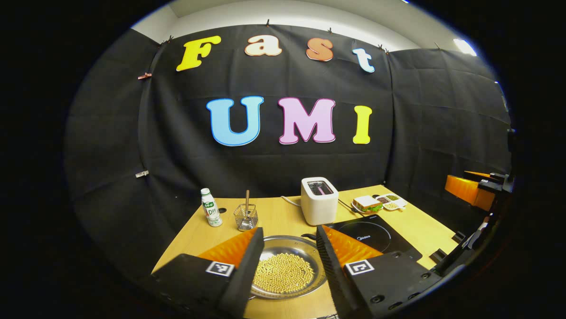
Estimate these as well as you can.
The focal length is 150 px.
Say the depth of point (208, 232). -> It's 51.9 cm away.
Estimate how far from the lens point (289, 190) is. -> Point (289, 190) sits about 98.3 cm away.
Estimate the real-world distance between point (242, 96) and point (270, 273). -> Best guess: 93.0 cm.
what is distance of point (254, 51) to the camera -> 71.6 cm from the camera.
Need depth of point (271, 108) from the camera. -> Roughly 83.7 cm.
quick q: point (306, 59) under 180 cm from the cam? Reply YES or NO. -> YES
